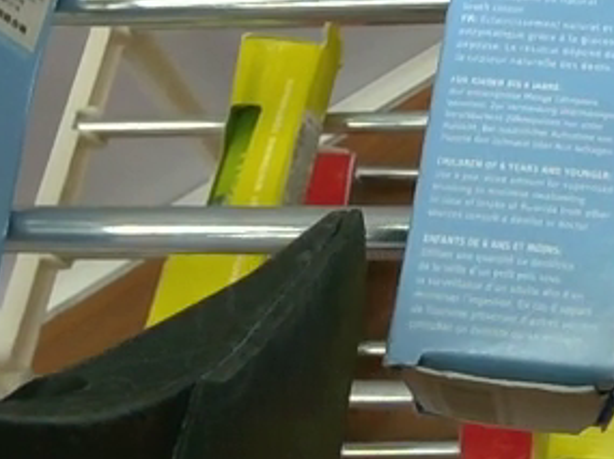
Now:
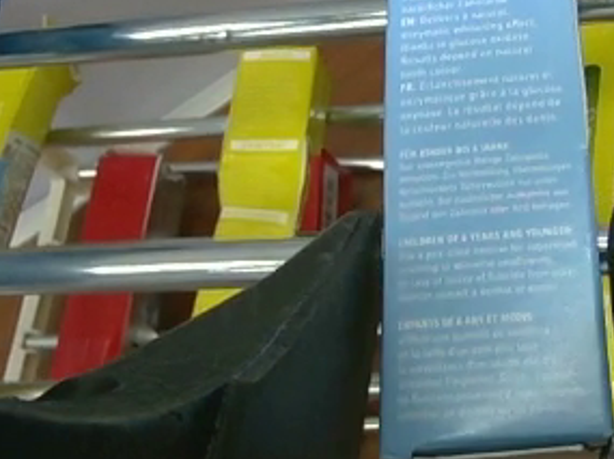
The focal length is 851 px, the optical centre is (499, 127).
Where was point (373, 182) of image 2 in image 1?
hidden
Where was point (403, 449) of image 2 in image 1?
moved
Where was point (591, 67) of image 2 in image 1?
out of view
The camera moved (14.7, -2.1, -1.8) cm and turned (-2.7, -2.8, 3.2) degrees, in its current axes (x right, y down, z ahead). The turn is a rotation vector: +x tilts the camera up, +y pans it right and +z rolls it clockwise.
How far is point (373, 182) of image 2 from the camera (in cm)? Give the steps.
Match in image 1: hidden, so can't triangulate
Depth ≈ 56.4 cm
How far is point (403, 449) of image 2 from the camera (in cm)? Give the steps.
Match in image 1: it moved, so can't triangulate
Depth ≈ 11.6 cm
